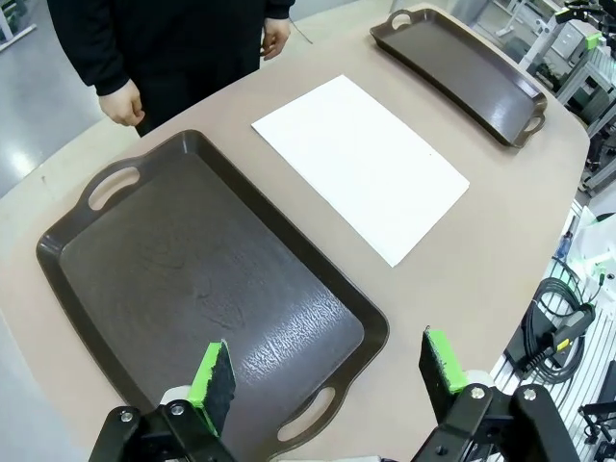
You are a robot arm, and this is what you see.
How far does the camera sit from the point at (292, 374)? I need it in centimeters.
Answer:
38.0cm
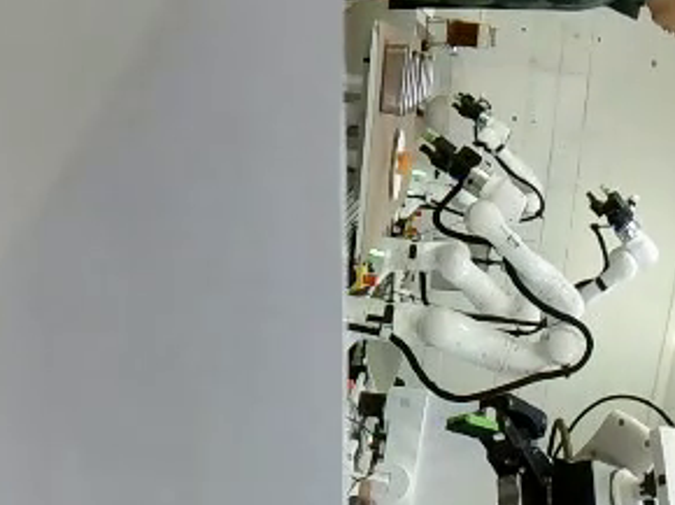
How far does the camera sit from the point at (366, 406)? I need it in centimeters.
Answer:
260.9cm
